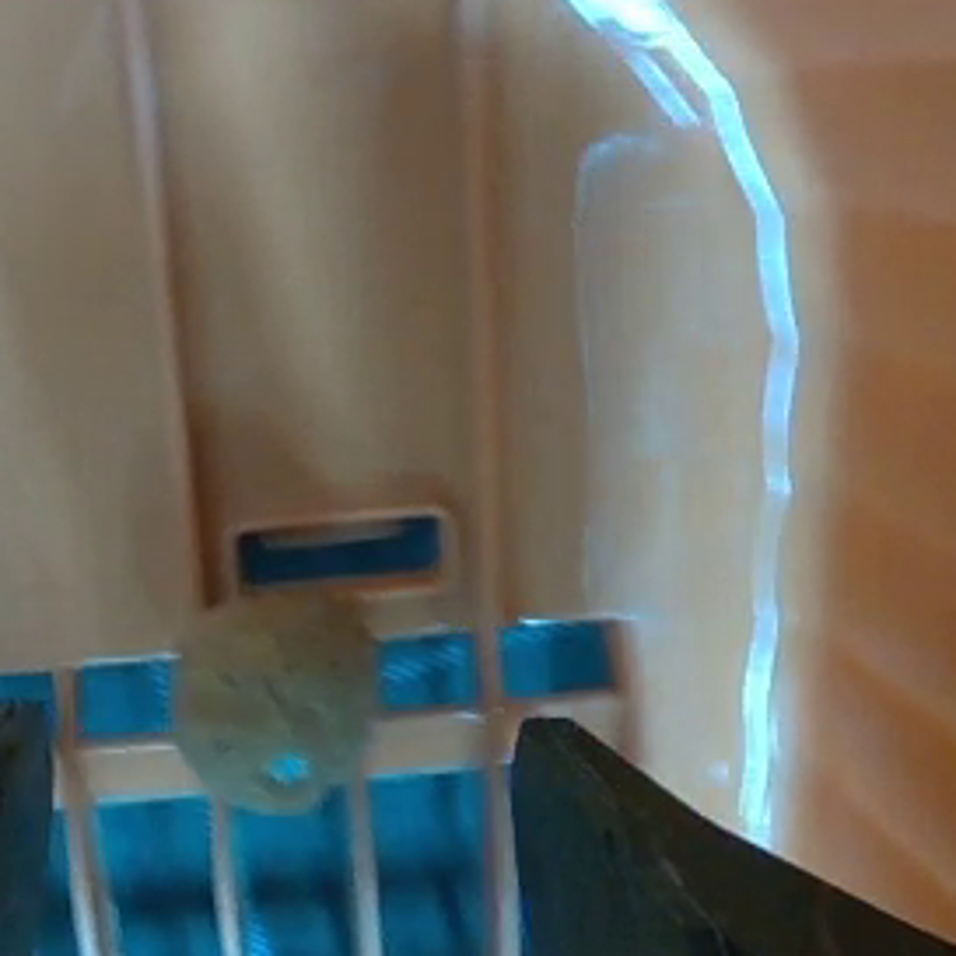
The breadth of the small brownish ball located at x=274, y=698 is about 2cm.
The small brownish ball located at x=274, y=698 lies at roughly 15cm from the camera.
